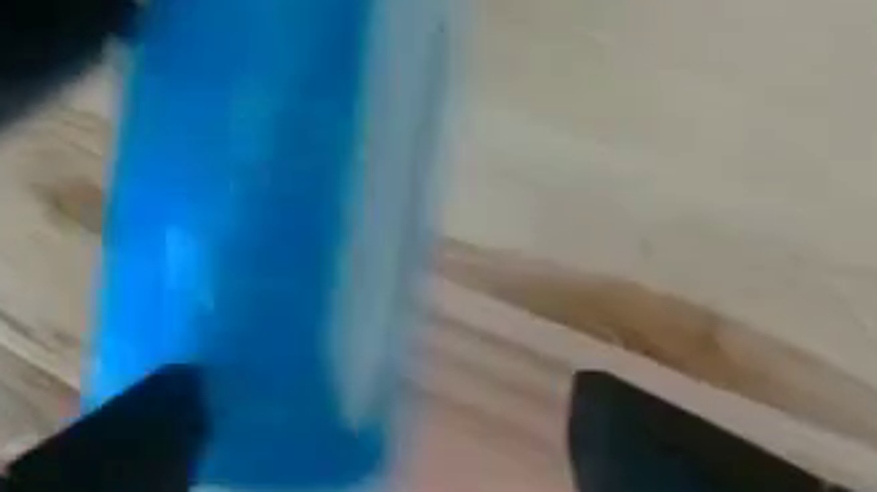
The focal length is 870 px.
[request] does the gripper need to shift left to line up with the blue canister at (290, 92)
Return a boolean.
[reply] true
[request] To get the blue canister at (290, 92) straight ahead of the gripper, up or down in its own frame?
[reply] In the gripper's frame, pointing straight at the blue canister at (290, 92) requires the gripper to move up.
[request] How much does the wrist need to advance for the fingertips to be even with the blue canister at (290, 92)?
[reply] The approach-axis offset between the TCP and the blue canister at (290, 92) is 1.3 cm.
